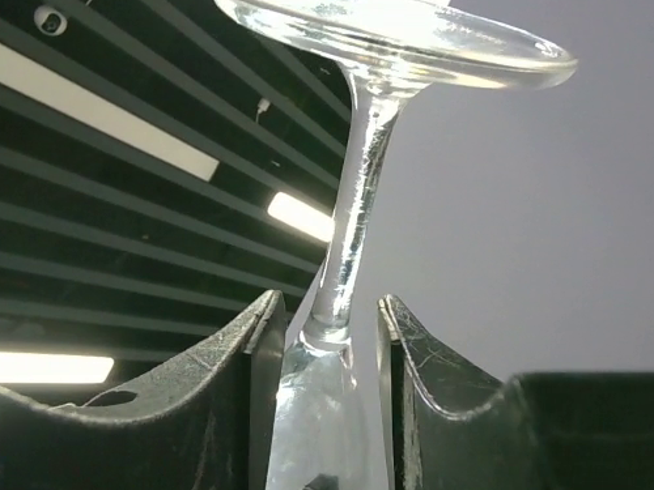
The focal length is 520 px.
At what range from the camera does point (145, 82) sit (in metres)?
1.686

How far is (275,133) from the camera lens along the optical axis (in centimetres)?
219.6

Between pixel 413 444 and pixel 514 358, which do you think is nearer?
pixel 413 444

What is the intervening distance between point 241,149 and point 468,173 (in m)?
1.625

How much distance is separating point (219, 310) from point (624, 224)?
2158 millimetres

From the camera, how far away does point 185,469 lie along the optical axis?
0.062 metres

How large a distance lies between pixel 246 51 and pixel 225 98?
0.188m

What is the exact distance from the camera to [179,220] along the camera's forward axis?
2033 mm

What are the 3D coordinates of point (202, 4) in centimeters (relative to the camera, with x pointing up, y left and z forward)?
(79.0, 40.9, 169.7)

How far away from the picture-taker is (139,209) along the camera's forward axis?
1887 millimetres

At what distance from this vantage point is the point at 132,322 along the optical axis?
211.8 centimetres

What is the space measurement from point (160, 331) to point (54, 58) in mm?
1200

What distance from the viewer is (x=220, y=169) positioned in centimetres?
206.4

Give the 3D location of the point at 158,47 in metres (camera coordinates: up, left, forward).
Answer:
(0.634, 0.538, 1.666)

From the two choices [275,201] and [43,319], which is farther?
[275,201]

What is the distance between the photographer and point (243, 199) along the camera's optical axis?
222.6cm

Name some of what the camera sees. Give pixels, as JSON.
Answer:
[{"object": "glass", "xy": [355, 195]}]

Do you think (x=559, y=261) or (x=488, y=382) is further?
(x=559, y=261)
